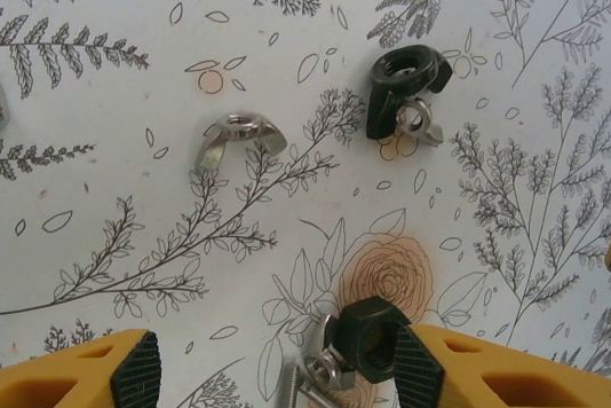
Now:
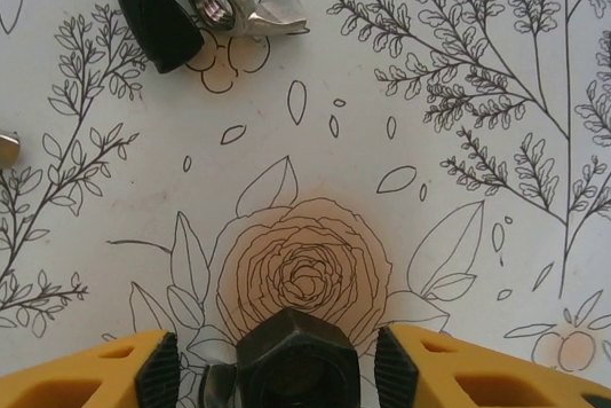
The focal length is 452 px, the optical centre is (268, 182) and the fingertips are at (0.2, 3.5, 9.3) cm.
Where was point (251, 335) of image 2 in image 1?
[351, 306]
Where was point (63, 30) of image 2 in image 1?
[325, 93]
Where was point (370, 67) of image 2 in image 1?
[458, 177]
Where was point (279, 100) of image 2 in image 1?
[411, 176]
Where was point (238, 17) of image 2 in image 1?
[421, 128]
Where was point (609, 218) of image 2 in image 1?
[541, 308]
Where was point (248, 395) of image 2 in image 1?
[351, 339]
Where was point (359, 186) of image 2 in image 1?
[432, 239]
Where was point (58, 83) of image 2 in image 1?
[312, 120]
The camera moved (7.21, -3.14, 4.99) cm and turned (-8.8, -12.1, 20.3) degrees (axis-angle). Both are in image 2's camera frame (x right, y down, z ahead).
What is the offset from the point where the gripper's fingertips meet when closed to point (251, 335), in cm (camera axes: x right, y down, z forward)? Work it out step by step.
Match in image 1: (351, 306)
Lens distortion: small
Without the rotation = (351, 306) rotated by (8.8, 12.1, -20.3) degrees = (478, 186)
Disparity in x = 478 - 251 = 227 px
Pixels from centre = 478 - 268 = 210 px
Depth = (focal length * move right - pixels from centre * move ahead) / disparity = (452 * 7.21 - 210 * 4.99) / 227 = (3258.92 - 1047.9) / 227 = 2211.02 / 227 = 9.7 cm
Right of the camera = (x - centre x) * depth / focal length = (251 - 268) * 9.7 / 452 = -0.4 cm
Down from the camera = (y - centre y) * depth / focal length = (335 - 182) * 9.7 / 452 = 3.3 cm
Offset = (right, down, depth) - fingertips = (-0.4, 3.3, 9.7) - (0.2, 3.5, 9.3) = (-0.6, -0.2, 0.4) cm
If I closed now, would that point be between the fingertips? yes
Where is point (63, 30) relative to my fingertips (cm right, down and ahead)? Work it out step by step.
Match in image 1: (325, 93)
Lens distortion: small
Without the rotation = (325, 93) rotated by (8.8, 12.1, -20.3) degrees = (378, -20)
Disparity in x = 378 - 63 = 315 px
Pixels from centre = 378 - 268 = 110 px
Depth = (focal length * move right - pixels from centre * move ahead) / disparity = (452 * 7.21 - 110 * 4.99) / 315 = (3258.92 - 548.9) / 315 = 2710.02 / 315 = 8.6 cm
Right of the camera = (x - centre x) * depth / focal length = (63 - 268) * 8.6 / 452 = -3.9 cm
Down from the camera = (y - centre y) * depth / focal length = (30 - 182) * 8.6 / 452 = -2.9 cm
Offset = (right, down, depth) - fingertips = (-3.9, -2.9, 8.6) - (0.2, 3.5, 9.3) = (-4.1, -6.4, -0.7) cm
If I closed now, would that point be between the fingertips? no
